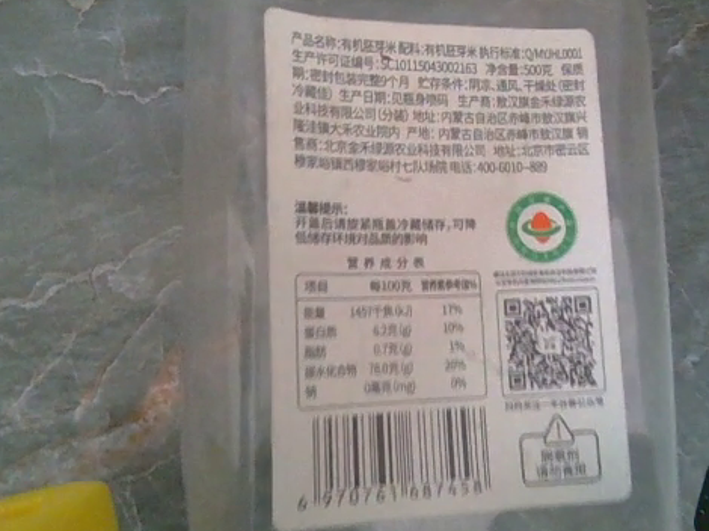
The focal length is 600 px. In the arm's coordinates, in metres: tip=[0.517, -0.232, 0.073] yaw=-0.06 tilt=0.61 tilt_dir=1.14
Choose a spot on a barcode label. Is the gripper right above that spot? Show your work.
Barcode label: at (409, 448)
Spot straight below the gripper: (402, 495)
Offset right in the picture ≈ 0.002 m
Offset up in the picture ≈ 0.007 m
Picture right, in the arm's axes = (cos(yaw), sin(yaw)) = (cos(-0.06), sin(-0.06)) = (0.998, -0.060)
Picture up, in the arm's axes = (-sin(yaw), cos(yaw)) = (0.060, 0.998)
Move = offset right × picture right + offset up × picture up = 0.002 × (0.998, -0.060) + 0.007 × (0.060, 0.998) = (0.002, 0.007) m
Target = tip + move = (0.517, -0.232) + (0.002, 0.007) = (0.519, -0.225) m
Length of the move = √(0.002² + 0.007²) = 0.007 m
Lined up (within 0.02 m)? 0.007 < 0.02, so yes
